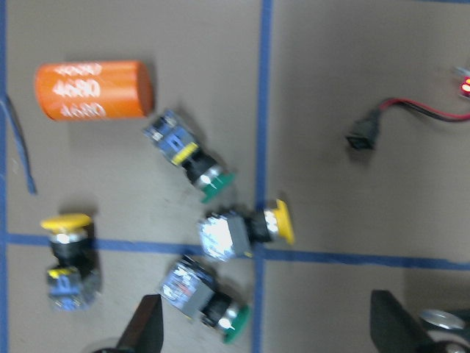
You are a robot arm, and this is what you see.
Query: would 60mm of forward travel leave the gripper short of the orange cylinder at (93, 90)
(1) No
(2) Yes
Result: 2
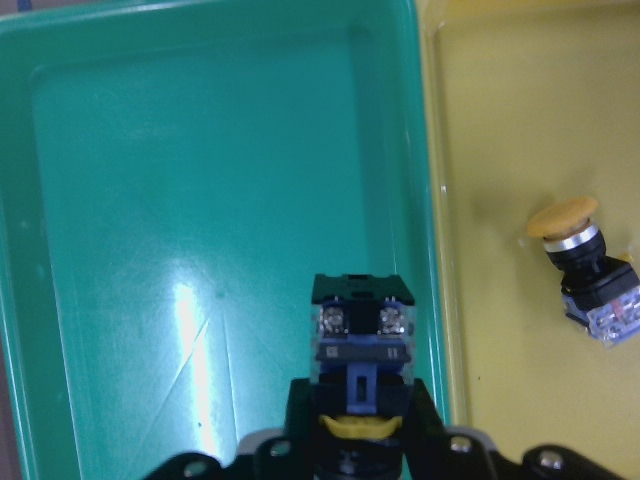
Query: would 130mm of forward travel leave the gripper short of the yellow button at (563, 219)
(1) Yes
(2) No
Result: 2
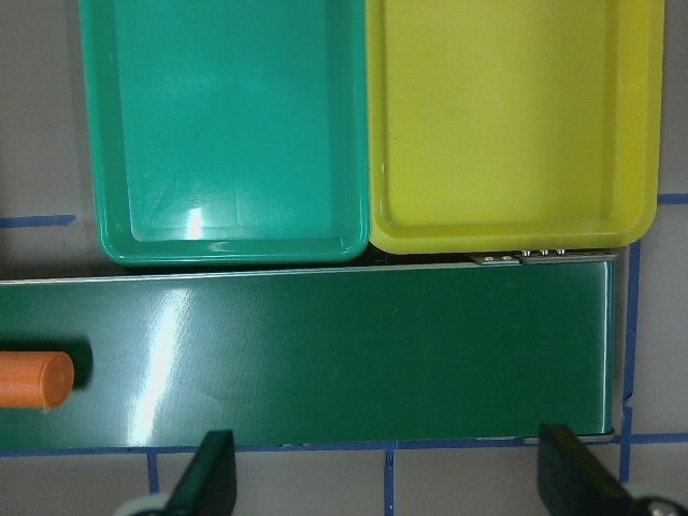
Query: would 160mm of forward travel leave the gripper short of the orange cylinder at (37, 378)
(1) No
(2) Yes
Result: 2
